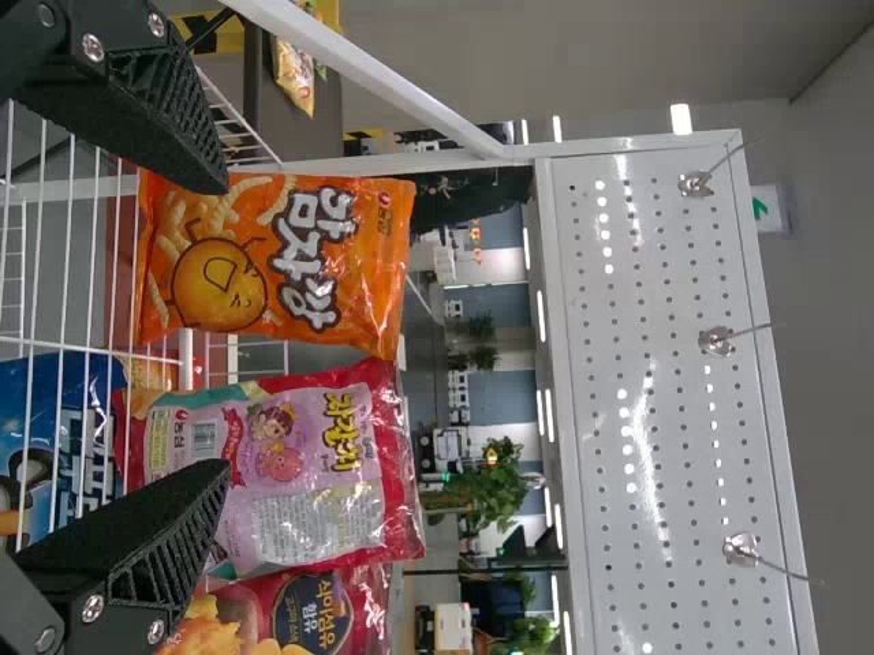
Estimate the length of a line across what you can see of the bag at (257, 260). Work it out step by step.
True span ≈ 21.9 cm
Endpoints: (138, 253), (404, 270)
Span in the image = √((404 - 138)² + (270 - 253)²) = 267 px
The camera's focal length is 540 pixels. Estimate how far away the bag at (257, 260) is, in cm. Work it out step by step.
Distance from the camera = focal length · true span / span in the image = 540 · 21.9 / 267 = 44.3 cm
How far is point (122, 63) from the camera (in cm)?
10.4
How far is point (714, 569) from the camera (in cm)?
43.2
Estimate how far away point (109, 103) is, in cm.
10.9
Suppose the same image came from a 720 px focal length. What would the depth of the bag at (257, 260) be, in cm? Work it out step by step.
Distance from the camera = focal length · true span / span in the image = 720 · 21.9 / 267 = 59.1 cm
